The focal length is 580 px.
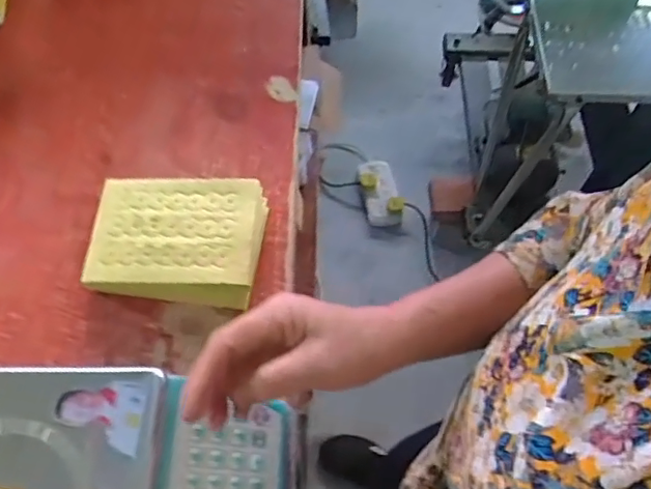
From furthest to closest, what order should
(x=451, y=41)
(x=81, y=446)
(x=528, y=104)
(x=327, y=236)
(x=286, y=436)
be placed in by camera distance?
(x=451, y=41), (x=327, y=236), (x=528, y=104), (x=286, y=436), (x=81, y=446)

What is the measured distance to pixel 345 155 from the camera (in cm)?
178.7

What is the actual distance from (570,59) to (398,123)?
1.008 meters

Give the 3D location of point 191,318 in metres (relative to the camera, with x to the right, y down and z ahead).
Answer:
(-0.132, 0.073, 0.571)

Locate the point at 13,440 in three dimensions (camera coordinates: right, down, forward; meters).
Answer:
(-0.221, 0.139, 0.412)

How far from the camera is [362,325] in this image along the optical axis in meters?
0.380

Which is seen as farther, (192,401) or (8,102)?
(8,102)

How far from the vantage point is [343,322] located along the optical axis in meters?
0.375

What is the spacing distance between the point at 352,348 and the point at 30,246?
1.376ft

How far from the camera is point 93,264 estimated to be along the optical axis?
0.556 m

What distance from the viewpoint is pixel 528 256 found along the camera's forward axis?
0.446 m

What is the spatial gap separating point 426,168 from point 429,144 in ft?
0.570

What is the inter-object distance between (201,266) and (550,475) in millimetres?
377

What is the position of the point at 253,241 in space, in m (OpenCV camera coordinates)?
(-0.070, -0.003, 0.564)

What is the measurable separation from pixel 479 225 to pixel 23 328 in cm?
103.1

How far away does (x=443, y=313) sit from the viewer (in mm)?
408

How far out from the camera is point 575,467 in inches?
9.59

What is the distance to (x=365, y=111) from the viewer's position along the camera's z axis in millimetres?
1821

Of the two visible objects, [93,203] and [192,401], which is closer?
[192,401]

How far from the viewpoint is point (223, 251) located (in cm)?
55.9

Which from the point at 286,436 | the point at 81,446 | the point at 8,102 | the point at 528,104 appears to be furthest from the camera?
the point at 528,104

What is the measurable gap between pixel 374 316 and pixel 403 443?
35.64 inches

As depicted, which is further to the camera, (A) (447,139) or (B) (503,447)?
(A) (447,139)
